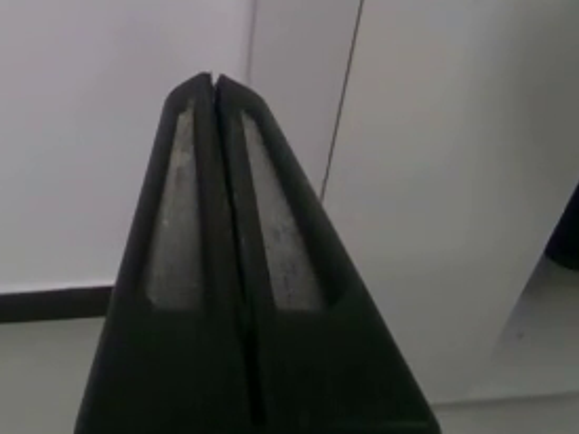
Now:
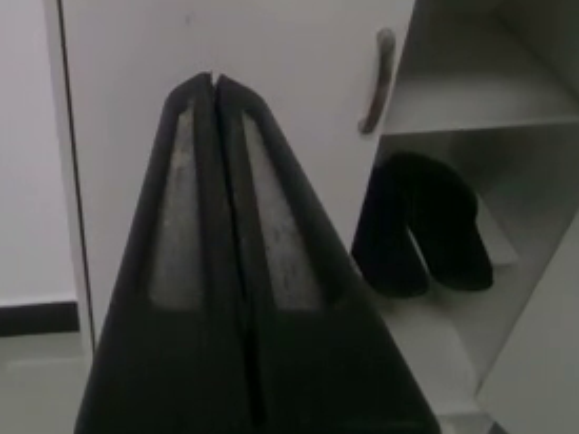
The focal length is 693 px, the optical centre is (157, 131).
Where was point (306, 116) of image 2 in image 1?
[556, 88]
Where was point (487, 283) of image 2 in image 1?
out of view
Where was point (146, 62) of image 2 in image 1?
[430, 34]
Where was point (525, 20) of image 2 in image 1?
out of view
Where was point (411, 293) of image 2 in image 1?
out of view
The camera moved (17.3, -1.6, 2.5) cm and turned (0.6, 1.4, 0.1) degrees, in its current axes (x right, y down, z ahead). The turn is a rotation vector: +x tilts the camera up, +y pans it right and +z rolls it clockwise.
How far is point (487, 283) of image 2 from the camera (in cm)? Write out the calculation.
In image 1: out of view, so can't triangulate
Estimated depth ≈ 69.2 cm
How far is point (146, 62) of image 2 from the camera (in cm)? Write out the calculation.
In image 1: (430, 34)
Lens distortion: small
Corrected for the turn = (430, 34) rotated by (-0.6, -1.4, -0.1) degrees = (410, 42)
Parallax in x = 410 − 146 = 264 px
Pixels from centre = 410 − 157 = 253 px
Depth = (focal length × move right − pixels from centre × move ahead) ÷ parallax = (693 × 17.3 − 253 × 2.5) ÷ 264 = (11988.9 − 632.5) ÷ 264 = 11356.4 ÷ 264 = 43.0 cm
